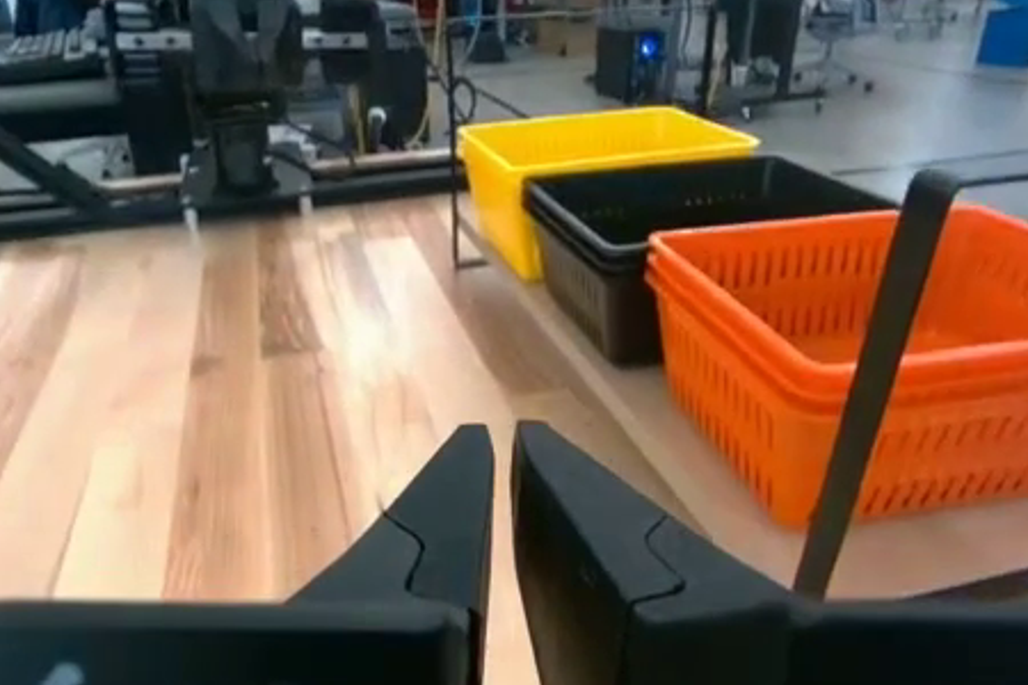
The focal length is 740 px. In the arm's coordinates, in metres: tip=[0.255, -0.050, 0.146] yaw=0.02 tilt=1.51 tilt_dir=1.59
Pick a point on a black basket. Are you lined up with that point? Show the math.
Black basket: at (611, 313)
Going straight down, the gripper lands: below the image
Error right in the image ≈ 0.071 m
Error up in the image ≈ 0.227 m
Image right, in the arm's axes = (cos(yaw), sin(yaw)) = (cos(0.02), sin(0.02)) = (1.000, 0.020)
Image up, in the arm's axes = (-sin(yaw), cos(yaw)) = (-0.020, 1.000)
Move = error right × image right + error up × image up = 0.071 × (1.000, 0.020) + 0.227 × (-0.020, 1.000) = (0.066, 0.228) m
Target = tip + move = (0.255, -0.050) + (0.066, 0.228) = (0.321, 0.178) m
Distance to move = √(0.066² + 0.228²) = 0.237 m
Lined up (within 0.02 m)? 0.237 ≥ 0.02, so no
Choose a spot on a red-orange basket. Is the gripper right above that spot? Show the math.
Red-orange basket: at (1017, 418)
Going straight down, the gripper lands: below the image
Error right in the image ≈ 0.181 m
Error up in the image ≈ 0.116 m
Image right, in the arm's axes = (cos(yaw), sin(yaw)) = (cos(0.02), sin(0.02)) = (1.000, 0.020)
Image up, in the arm's axes = (-sin(yaw), cos(yaw)) = (-0.020, 1.000)
Move = error right × image right + error up × image up = 0.181 × (1.000, 0.020) + 0.116 × (-0.020, 1.000) = (0.179, 0.120) m
Target = tip + move = (0.255, -0.050) + (0.179, 0.120) = (0.434, 0.070) m
Distance to move = √(0.179² + 0.120²) = 0.216 m
Lined up (within 0.02 m)? 0.216 ≥ 0.02, so no
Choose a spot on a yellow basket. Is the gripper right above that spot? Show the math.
Yellow basket: at (553, 140)
Going straight down, the gripper lands: below the image
Error right in the image ≈ 0.073 m
Error up in the image ≈ 0.431 m
Image right, in the arm's axes = (cos(yaw), sin(yaw)) = (cos(0.02), sin(0.02)) = (1.000, 0.020)
Image up, in the arm's axes = (-sin(yaw), cos(yaw)) = (-0.020, 1.000)
Move = error right × image right + error up × image up = 0.073 × (1.000, 0.020) + 0.431 × (-0.020, 1.000) = (0.064, 0.432) m
Target = tip + move = (0.255, -0.050) + (0.064, 0.432) = (0.319, 0.382) m
Distance to move = √(0.064² + 0.432²) = 0.437 m
Lined up (within 0.02 m)? 0.437 ≥ 0.02, so no
